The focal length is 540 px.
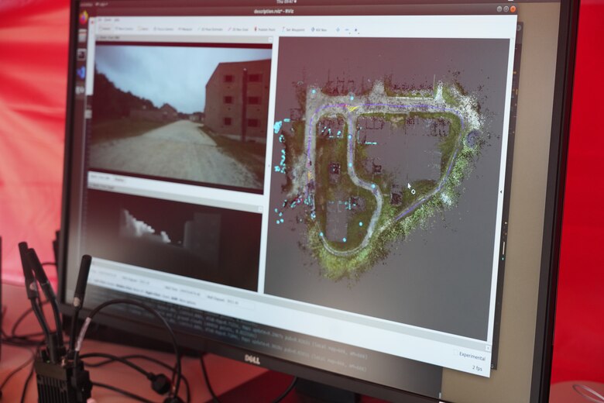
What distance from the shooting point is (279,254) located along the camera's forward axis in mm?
619

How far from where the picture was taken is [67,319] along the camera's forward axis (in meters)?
0.86

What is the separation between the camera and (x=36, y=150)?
1198 millimetres

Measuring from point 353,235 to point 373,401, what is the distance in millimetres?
273

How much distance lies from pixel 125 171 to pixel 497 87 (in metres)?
0.48

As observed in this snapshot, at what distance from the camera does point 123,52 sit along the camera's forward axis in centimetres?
71

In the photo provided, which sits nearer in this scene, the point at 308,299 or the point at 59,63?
the point at 308,299

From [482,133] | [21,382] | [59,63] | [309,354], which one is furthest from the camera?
[59,63]

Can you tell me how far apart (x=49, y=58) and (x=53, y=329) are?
601 mm

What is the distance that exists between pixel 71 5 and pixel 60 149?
0.52m

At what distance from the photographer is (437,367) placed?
546mm

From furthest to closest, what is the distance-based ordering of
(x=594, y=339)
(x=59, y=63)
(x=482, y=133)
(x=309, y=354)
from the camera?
(x=59, y=63)
(x=594, y=339)
(x=309, y=354)
(x=482, y=133)

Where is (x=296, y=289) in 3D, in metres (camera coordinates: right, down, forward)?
(-0.01, 0.10, 0.61)

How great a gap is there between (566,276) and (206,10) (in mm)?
716

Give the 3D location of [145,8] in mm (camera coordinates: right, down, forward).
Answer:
(-201, -249, 690)

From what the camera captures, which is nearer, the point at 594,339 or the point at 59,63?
the point at 594,339

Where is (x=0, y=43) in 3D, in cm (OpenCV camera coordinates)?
(-66, -35, 118)

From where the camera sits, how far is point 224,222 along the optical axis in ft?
2.14

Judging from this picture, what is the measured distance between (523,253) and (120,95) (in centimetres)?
54

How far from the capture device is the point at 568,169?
0.89 metres

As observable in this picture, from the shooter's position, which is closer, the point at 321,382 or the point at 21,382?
the point at 321,382

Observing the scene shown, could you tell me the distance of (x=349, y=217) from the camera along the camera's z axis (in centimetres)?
58

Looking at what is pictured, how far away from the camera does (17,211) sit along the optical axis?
48.3 inches
